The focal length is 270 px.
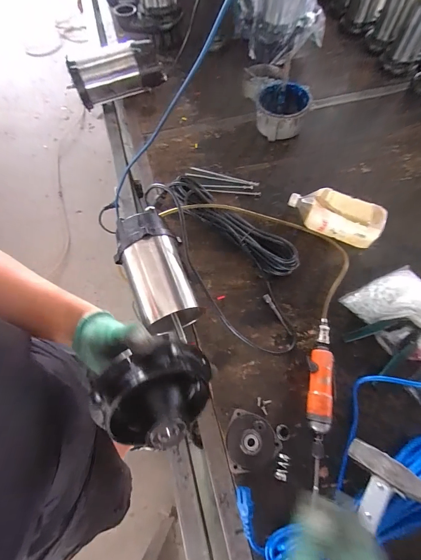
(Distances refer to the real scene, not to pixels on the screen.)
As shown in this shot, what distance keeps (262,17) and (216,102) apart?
0.968 ft

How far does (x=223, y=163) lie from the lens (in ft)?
2.559

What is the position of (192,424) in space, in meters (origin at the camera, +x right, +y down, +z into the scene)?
(-0.031, 0.261, 0.493)

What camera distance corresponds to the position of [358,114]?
2.771ft

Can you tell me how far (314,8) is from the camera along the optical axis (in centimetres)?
88.6

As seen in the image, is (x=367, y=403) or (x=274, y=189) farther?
(x=274, y=189)

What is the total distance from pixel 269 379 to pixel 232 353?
0.085 metres

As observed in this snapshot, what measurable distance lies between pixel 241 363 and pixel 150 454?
2.888 feet

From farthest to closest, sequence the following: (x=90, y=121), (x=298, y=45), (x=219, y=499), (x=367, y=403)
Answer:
(x=90, y=121) → (x=298, y=45) → (x=367, y=403) → (x=219, y=499)

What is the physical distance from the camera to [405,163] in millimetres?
770

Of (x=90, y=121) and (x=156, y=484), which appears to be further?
(x=90, y=121)

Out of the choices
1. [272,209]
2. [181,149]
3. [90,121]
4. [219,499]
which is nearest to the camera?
[219,499]

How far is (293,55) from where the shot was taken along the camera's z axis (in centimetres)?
97.7

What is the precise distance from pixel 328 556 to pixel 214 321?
0.395 meters

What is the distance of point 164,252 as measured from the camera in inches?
20.87

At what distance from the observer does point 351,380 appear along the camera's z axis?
53.8cm

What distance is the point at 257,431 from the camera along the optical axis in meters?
0.488

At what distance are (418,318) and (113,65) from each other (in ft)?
3.278

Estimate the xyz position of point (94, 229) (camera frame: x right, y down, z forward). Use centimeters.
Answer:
(-72.1, -31.7, 171.0)

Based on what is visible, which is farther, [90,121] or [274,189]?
[90,121]

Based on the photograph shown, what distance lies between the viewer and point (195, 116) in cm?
87.6

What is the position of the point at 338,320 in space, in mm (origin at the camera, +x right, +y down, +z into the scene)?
(278, 87, 595)

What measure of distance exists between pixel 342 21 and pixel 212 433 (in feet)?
5.002
